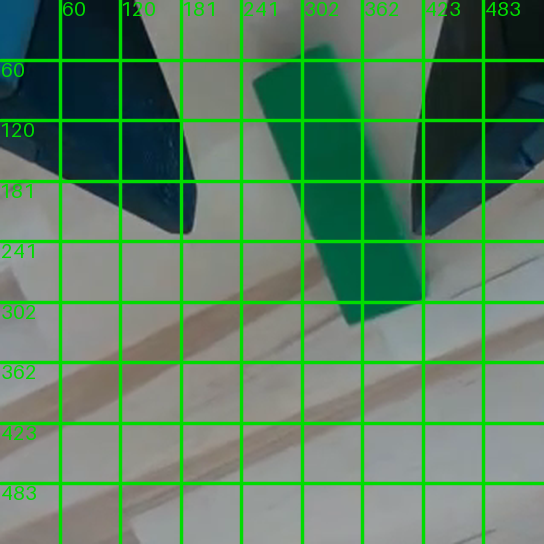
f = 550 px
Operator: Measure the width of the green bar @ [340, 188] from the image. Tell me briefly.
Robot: 2.5 centimeters, roughly.
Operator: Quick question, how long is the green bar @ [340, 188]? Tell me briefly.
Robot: It measures roughly 7.4 centimeters.
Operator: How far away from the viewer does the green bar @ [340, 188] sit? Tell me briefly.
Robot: It's about 15.3 centimeters away.
